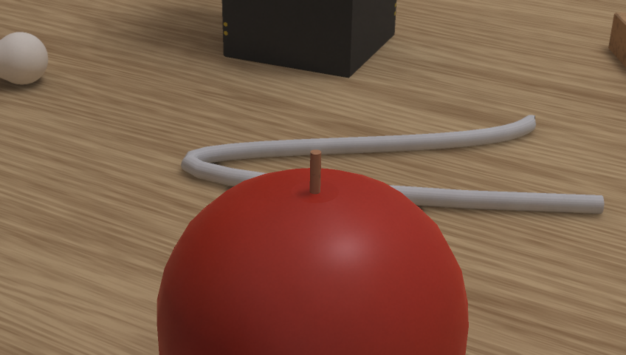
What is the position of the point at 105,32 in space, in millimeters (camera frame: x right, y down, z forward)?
(-115, -80, 524)

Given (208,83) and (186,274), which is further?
(208,83)

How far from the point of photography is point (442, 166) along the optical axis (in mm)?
388

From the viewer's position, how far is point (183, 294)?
213 mm

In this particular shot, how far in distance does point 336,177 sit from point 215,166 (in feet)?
0.484

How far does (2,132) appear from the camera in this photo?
409 millimetres

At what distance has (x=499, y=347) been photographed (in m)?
0.284

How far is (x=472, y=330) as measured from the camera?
0.290m

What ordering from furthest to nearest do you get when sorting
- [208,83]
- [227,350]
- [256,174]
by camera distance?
[208,83]
[256,174]
[227,350]

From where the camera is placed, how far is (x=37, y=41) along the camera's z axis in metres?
0.449

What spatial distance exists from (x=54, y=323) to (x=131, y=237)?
0.053 metres

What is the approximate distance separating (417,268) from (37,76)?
0.294m

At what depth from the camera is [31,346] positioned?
280 mm

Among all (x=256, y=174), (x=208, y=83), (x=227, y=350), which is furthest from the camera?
(x=208, y=83)

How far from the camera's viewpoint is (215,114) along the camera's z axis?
0.430 m

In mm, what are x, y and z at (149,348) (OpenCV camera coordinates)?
(-48, 51, 280)

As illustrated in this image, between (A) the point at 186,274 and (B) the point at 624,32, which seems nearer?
(A) the point at 186,274

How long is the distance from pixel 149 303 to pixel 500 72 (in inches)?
9.92

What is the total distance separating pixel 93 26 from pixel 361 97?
17.5 cm

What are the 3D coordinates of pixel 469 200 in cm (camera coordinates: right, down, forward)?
(5.8, 0.9, 35.3)

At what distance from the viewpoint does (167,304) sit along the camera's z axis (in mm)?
219

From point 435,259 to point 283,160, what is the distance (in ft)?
0.592

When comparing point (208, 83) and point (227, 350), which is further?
point (208, 83)
